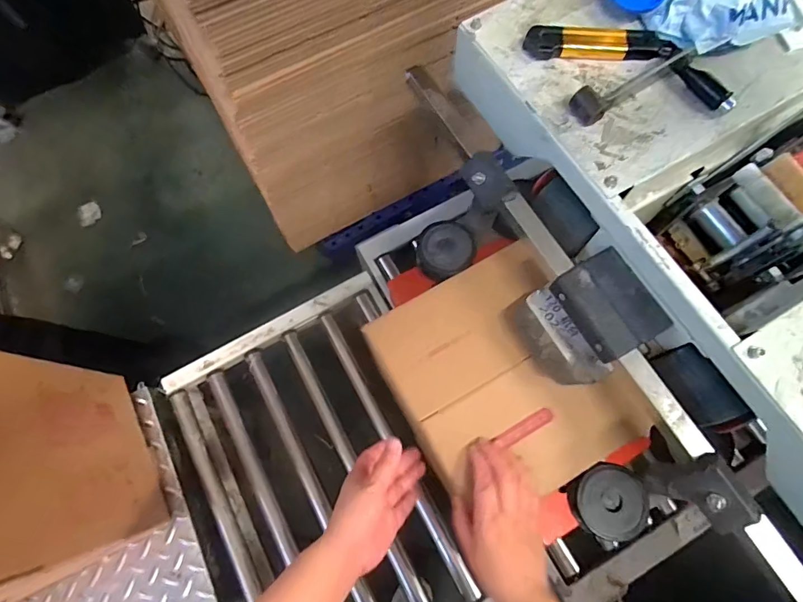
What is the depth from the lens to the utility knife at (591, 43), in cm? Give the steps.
Opposite edges: (522, 46), (679, 49)
Real size across the view: about 16.6 cm
Apparent size = sqrt((679 - 522)^2 + (49 - 46)^2) = 157 px
Focal length: about 450 px
Depth = focal length * real size / apparent size = 450 * 16.6 / 157 = 47.6 cm
